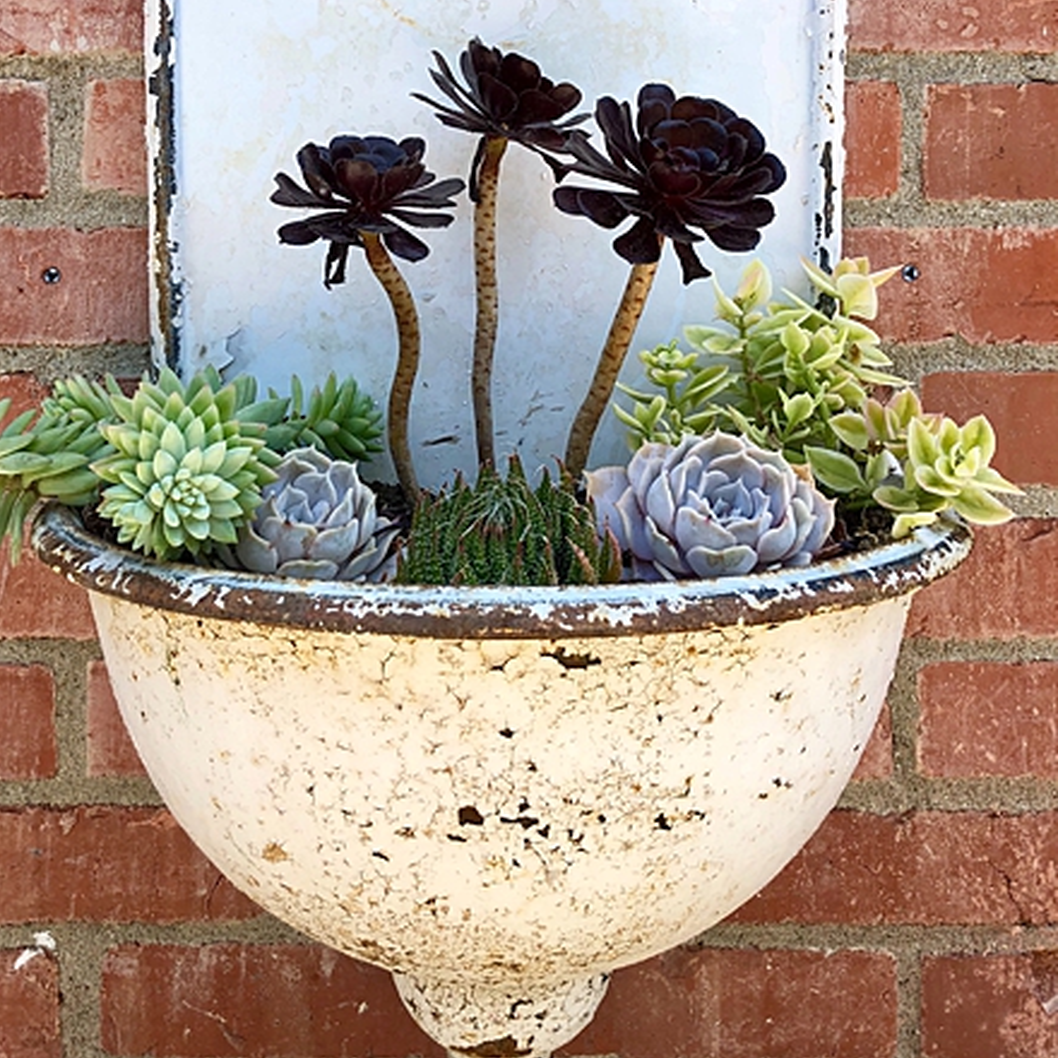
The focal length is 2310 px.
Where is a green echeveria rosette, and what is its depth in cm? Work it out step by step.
Pixel: (181, 470)
Edge pixels: (162, 559), (203, 376)
Span in the image = √((203 - 162)² + (559 - 376)²) = 188 px
Actual span ≈ 8.0 cm
Depth = focal length · actual span / span in the image = 2310 · 8.0 / 188 = 98.3 cm
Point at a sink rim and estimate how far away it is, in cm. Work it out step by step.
Pixel: (494, 599)
Edge pixels: (39, 556), (955, 563)
Span in the image = √((955 - 39)² + (563 - 556)²) = 916 px
Actual span ≈ 37.6 cm
Depth = focal length · actual span / span in the image = 2310 · 37.6 / 916 = 94.8 cm
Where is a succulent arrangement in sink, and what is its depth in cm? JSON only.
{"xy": [700, 417], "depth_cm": 108.4}
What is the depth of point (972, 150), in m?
1.235
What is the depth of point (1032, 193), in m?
1.236
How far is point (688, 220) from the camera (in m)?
1.029
